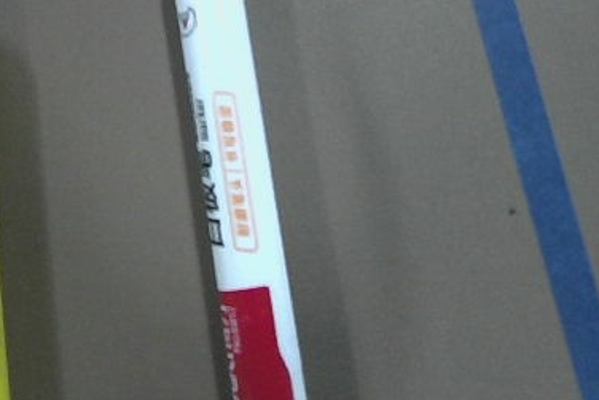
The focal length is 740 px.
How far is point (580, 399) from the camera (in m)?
0.16
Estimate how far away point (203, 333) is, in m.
0.16
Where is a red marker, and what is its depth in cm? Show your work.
Pixel: (242, 222)
Endpoints: (206, 214), (274, 203)
Span in the image = √((274 - 206)² + (214 - 203)²) = 69 px
Physical span ≈ 1.5 cm
Distance = focal length · physical span / span in the image = 740 · 1.5 / 69 = 16.1 cm
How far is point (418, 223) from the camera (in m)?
0.17
